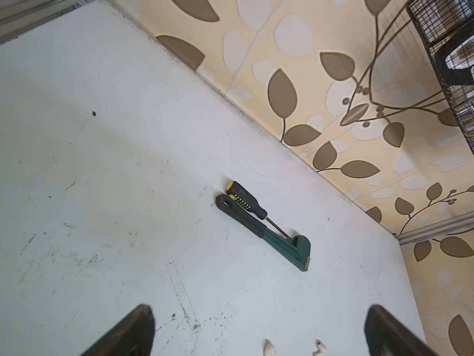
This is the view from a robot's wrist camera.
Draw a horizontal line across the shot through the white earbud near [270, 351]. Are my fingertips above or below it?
The fingertips appear above the white earbud near [270, 351] in the shot.
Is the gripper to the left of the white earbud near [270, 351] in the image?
yes
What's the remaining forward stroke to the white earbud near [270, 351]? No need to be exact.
The white earbud near [270, 351] is 5 inches ahead.
